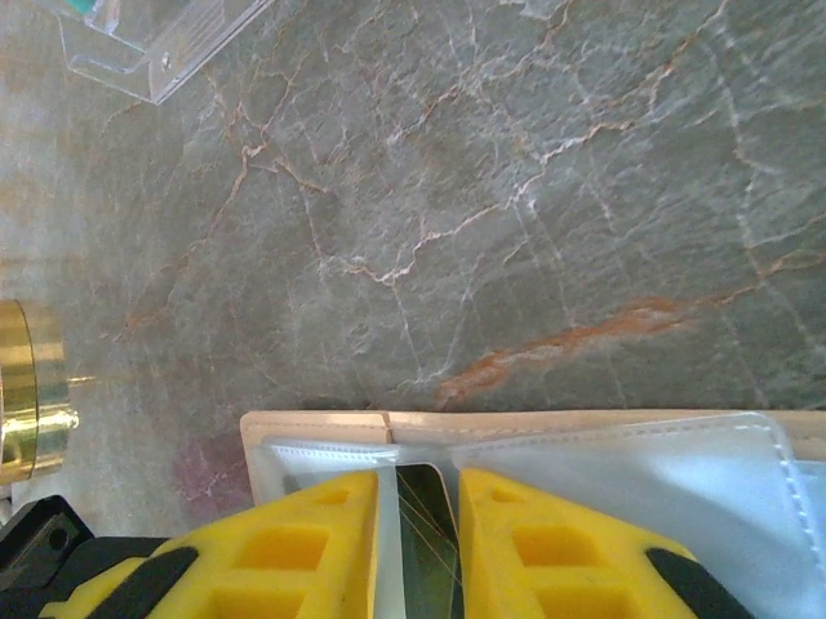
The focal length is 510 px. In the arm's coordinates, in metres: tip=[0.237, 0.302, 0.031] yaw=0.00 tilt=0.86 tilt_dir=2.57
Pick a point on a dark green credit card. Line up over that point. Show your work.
Dark green credit card: pixel (429, 530)
Spot straight below the gripper: (460, 478)
Offset right in the picture ≈ -0.007 m
Offset up in the picture ≈ -0.012 m
Picture right, in the arm's axes = (cos(yaw), sin(yaw)) = (cos(0.00), sin(0.00)) = (1.000, 0.000)
Picture up, in the arm's axes = (-sin(yaw), cos(yaw)) = (0.000, 1.000)
Move = offset right × picture right + offset up × picture up = -0.007 × (1.000, 0.000) + (-0.012) × (0.000, 1.000) = (-0.007, -0.012) m
New position = tip + move = (0.237, 0.302) + (-0.007, -0.012) = (0.230, 0.290) m
Length of the move = √((-0.007)² + (-0.012)²) = 0.014 m
Lined up to begin with (within 0.02 m)? 0.014 < 0.02, so yes
